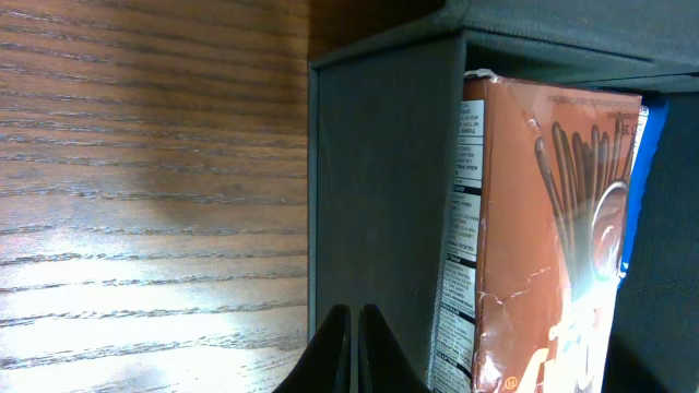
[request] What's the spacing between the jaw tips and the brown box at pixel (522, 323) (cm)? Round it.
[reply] 4 cm.
